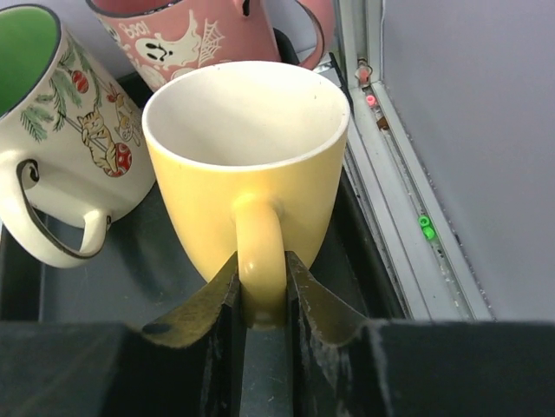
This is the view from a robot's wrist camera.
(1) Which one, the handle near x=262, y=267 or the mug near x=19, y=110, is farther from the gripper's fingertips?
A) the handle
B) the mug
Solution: B) the mug
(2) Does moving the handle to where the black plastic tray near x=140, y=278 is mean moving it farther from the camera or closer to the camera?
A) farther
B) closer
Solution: A) farther
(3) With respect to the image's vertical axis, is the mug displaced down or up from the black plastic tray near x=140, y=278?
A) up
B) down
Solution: A) up
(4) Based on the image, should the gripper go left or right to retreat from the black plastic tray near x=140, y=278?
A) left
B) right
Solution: B) right
